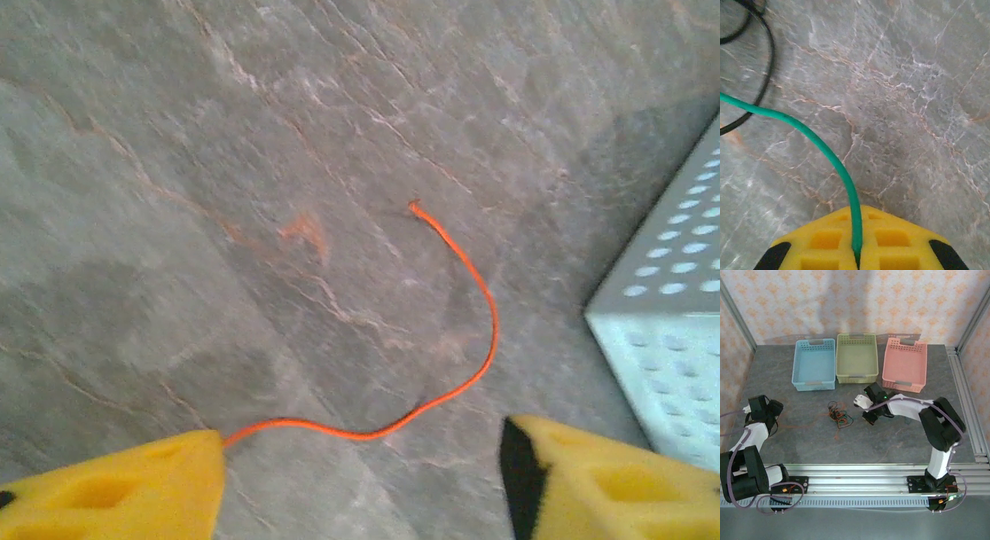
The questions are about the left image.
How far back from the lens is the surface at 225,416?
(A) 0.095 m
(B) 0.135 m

B

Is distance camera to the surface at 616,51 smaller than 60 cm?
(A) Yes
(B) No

A

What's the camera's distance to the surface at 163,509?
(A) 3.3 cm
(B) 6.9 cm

B

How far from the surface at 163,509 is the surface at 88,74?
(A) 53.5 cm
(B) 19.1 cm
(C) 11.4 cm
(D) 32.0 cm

C

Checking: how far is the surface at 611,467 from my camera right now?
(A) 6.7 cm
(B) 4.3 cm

A

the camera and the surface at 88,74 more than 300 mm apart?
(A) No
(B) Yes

A

